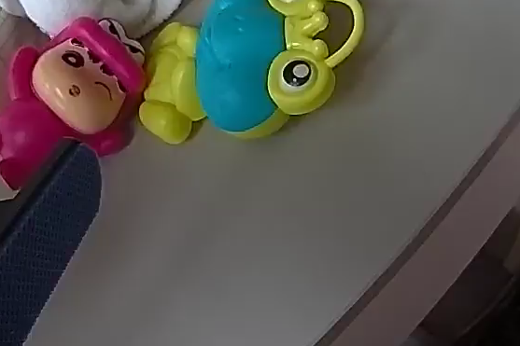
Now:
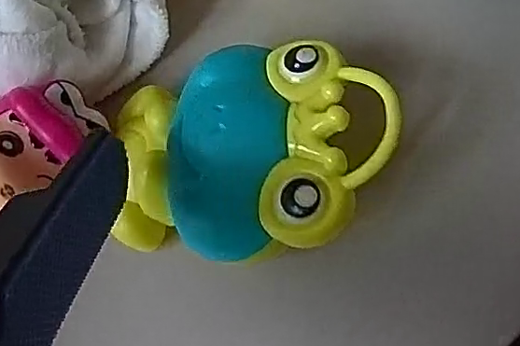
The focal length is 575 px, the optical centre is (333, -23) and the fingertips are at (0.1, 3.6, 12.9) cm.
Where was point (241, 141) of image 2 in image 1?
[253, 41]
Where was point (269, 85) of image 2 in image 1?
[269, 5]
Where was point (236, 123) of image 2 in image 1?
[249, 29]
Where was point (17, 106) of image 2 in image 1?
[79, 31]
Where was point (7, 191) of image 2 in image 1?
[74, 91]
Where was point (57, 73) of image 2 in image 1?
[104, 13]
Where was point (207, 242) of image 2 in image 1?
[230, 115]
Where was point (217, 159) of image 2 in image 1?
[237, 53]
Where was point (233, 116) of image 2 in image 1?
[247, 24]
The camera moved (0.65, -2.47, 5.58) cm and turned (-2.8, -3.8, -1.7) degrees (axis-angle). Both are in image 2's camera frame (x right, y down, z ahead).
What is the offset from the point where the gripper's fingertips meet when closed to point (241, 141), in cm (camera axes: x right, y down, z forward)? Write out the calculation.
Same point in image 1: (253, 41)
Lens distortion: small
Without the rotation = (253, 41) rotated by (2.8, 3.8, 1.7) degrees = (290, 11)
Disparity in y = 11 - 141 = -130 px
Pixels from centre = 11 - (-23) = 34 px
Depth = (focal length * move down - pixels from centre * move ahead) / disparity = (575 * (-2.47) - 34 * 5.58) / (-130) = (-1420.25 - 189.72) / (-130) = -1609.97 / (-130) = 12.4 cm
Right of the camera: about -2.1 cm
Down from the camera: about 3.7 cm
Offset = (right, down, depth) - fingertips = (-2.1, 3.7, 12.4) - (0.1, 3.6, 12.9) = (-2.2, 0.1, -0.5) cm
Between the fingers? maybe
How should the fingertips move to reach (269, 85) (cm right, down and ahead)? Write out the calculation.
Same point in image 1: (269, 5)
Lens distortion: small
Without the rotation = (269, 5) rotated by (2.8, 3.8, 1.7) degrees = (307, -25)
Disparity in y = -25 - 85 = -110 px
Pixels from centre = -25 - (-23) = -2 px
Depth = (focal length * move down - pixels from centre * move ahead) / disparity = (575 * (-2.47) - (-2) * 5.58) / (-110) = (-1420.25 - (-11.16)) / (-110) = -1409.09 / (-110) = 12.8 cm
Right of the camera = (x - centre x) * depth / focal length = (269 - 333) * 12.8 / 575 = -1.4 cm
Down from the camera = (y - centre y) * depth / focal length = (85 - (-23)) * 12.8 / 575 = 2.4 cm
Offset = (right, down, depth) - fingertips = (-1.4, 2.4, 12.8) - (0.1, 3.6, 12.9) = (-1.5, -1.2, -0.1) cm
Between the fingers? maybe
